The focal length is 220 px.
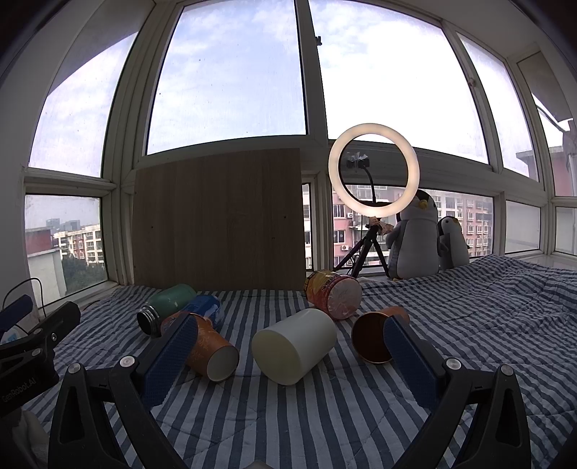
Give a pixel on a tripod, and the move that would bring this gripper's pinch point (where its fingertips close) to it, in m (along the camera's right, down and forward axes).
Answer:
(361, 258), offset (0.195, -0.012, 0.456)

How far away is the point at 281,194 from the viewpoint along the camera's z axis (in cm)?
59.4

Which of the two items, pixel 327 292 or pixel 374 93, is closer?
pixel 327 292

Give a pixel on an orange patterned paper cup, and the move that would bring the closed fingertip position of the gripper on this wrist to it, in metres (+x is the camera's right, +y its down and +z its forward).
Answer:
(209, 351), offset (-0.090, 0.078, 0.089)

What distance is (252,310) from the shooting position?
1.456 feet

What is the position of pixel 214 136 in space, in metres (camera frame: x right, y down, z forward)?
(-0.246, -0.369, 0.634)

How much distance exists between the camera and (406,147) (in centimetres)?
43.5

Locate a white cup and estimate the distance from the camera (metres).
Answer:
(294,346), 0.211 metres

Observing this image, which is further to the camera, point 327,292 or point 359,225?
point 359,225

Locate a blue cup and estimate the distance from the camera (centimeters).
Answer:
(204,306), 33.2 centimeters

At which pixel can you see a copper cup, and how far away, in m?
(373, 338), 0.276 m

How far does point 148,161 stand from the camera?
0.614 meters

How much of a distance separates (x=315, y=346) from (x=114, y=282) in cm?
76.7

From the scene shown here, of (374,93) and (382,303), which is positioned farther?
(374,93)

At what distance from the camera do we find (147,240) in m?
0.589

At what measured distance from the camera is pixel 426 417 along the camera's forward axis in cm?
13.7

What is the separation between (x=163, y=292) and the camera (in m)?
0.363

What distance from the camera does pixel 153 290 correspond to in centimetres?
53.2

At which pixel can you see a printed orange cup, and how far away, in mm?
(333, 294), 376 mm

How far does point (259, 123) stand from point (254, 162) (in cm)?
16.4

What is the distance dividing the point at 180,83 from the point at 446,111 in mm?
1105

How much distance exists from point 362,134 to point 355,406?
56.1 centimetres

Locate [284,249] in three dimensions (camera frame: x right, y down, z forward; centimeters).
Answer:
(-1.4, 0.2, 59.3)
